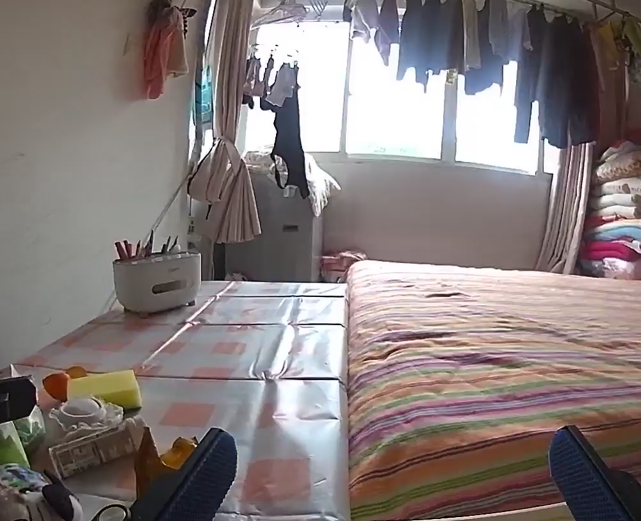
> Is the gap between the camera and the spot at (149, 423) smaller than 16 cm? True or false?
False.
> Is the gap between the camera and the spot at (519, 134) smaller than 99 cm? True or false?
False.
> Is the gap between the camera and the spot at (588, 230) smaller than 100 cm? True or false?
False.
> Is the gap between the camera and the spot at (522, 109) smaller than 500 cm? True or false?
True.
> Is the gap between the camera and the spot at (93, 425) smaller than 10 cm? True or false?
False.
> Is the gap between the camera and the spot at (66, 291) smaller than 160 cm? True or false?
True.
